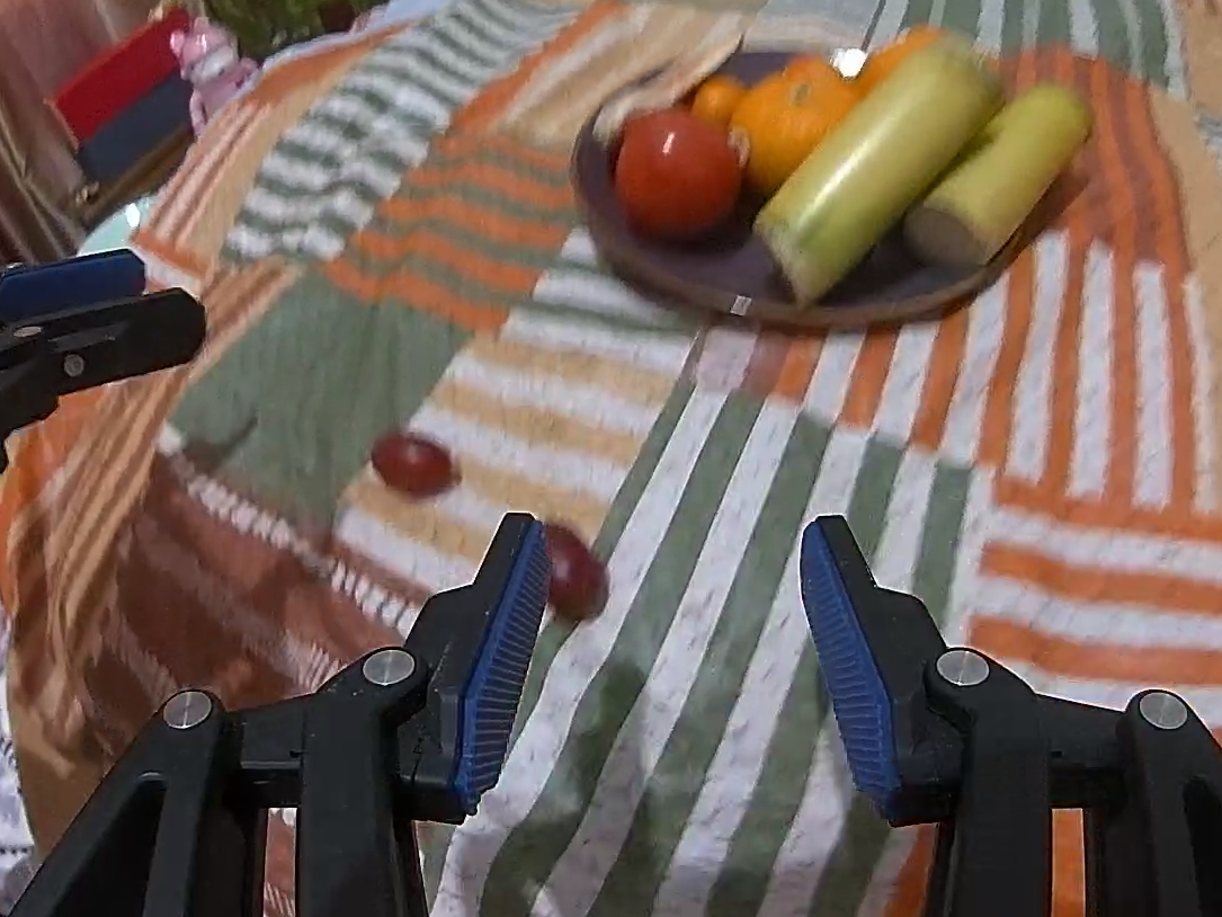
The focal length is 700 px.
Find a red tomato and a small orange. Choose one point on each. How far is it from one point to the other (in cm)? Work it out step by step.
Red tomato: at (674, 167), depth ≈ 24.3 cm
Small orange: at (717, 96), depth ≈ 28.3 cm
Gap across the image ≈ 4.9 cm
Depth gap = 28.3 − 24.3 = 4.0 cm
Straight-line distance = √(gap across the image² + depth gap²) = √(4.9² + 4.0²) = 6.3 cm
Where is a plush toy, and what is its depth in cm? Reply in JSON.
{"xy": [211, 60], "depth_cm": 77.8}
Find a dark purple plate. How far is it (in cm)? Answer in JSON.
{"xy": [723, 274], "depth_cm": 25.4}
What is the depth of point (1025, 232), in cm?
25.3
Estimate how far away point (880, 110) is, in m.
0.22
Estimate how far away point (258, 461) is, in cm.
22.8
